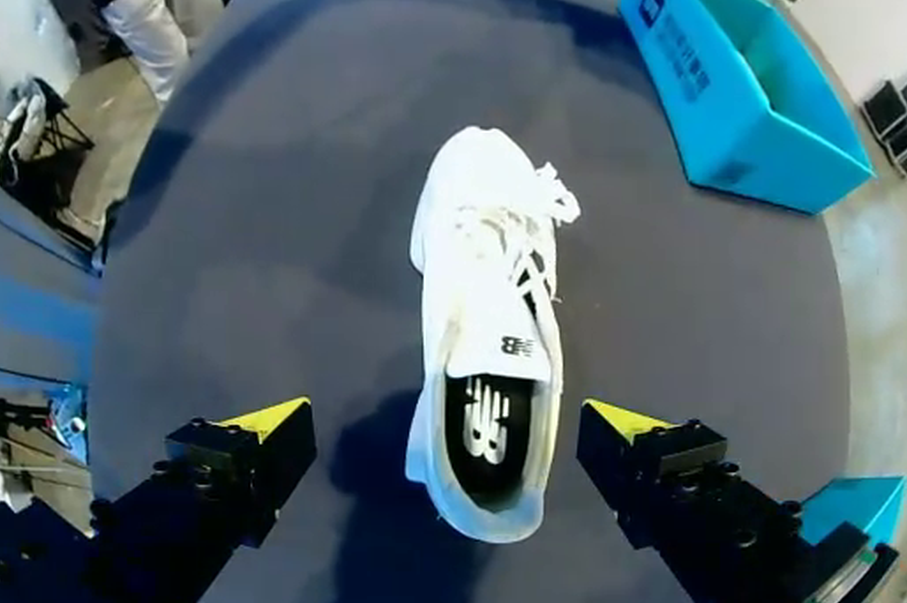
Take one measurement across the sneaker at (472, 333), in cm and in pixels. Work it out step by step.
Physical size: about 7.2 cm
Edges: (422, 329), (559, 342)
Size in pixels = sqrt((559 - 422)^2 + (342 - 329)^2) = 138 px
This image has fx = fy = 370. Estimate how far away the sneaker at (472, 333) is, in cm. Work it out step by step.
Depth = focal length * physical size / size in pixels = 370 * 7.2 / 138 = 19.3 cm
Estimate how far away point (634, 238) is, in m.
0.318
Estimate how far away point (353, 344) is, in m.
0.276
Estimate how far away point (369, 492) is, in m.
0.241
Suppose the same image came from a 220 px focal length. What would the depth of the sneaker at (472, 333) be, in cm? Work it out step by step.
Depth = focal length * physical size / size in pixels = 220 * 7.2 / 138 = 11.5 cm
